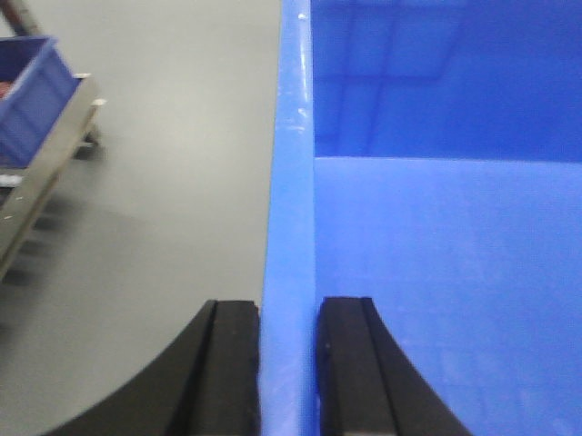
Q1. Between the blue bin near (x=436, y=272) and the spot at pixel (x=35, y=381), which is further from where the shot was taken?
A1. spot at pixel (x=35, y=381)

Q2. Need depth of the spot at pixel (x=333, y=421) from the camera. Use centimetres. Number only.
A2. 8.2

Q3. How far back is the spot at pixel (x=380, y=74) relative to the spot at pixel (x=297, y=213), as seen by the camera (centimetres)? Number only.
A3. 16.9

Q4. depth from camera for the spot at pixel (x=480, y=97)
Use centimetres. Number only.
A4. 30.3

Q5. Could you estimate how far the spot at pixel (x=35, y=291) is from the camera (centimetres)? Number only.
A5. 127.4

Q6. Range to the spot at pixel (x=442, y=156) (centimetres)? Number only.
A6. 35.2

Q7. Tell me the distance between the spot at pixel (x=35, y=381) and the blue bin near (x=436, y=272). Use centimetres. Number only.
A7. 109.7

